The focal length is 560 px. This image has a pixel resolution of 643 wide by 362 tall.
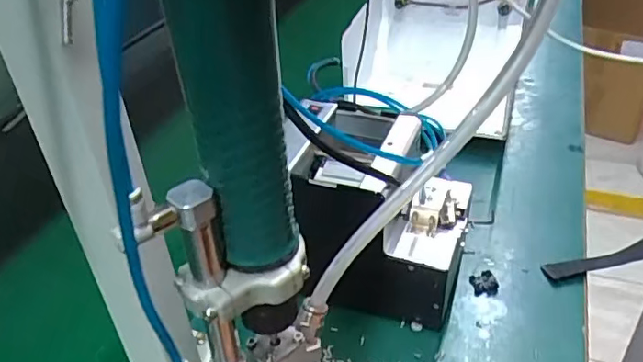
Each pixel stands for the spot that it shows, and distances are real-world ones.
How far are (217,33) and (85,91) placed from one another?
14.3 centimetres

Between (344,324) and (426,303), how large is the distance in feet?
0.263

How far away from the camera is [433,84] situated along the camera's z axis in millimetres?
848

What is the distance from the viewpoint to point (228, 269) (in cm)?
23.0

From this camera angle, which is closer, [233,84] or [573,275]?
[233,84]

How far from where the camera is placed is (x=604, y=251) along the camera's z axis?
5.333 ft

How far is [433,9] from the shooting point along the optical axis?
81.3 cm

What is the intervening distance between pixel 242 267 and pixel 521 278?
395 millimetres

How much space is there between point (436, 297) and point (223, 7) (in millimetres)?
366

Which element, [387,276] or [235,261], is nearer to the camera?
[235,261]

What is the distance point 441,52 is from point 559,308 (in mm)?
453

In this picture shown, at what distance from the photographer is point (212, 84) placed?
197 mm

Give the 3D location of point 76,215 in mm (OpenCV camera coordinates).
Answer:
(-151, 21, 344)

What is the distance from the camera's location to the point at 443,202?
50.3 centimetres

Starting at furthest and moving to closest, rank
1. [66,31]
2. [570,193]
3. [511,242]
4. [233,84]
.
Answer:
[570,193], [511,242], [66,31], [233,84]

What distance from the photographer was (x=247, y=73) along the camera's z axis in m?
0.198

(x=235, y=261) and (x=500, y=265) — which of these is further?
(x=500, y=265)

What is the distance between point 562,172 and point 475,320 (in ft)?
1.039

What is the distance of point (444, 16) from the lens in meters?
0.814

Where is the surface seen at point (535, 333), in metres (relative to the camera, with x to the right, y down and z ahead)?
(0.192, 0.136, 0.502)

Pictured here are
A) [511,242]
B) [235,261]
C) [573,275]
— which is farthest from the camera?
[511,242]

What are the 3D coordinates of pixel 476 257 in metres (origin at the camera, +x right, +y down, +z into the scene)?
(0.157, 0.078, 0.569)

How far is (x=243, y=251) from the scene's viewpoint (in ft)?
0.754
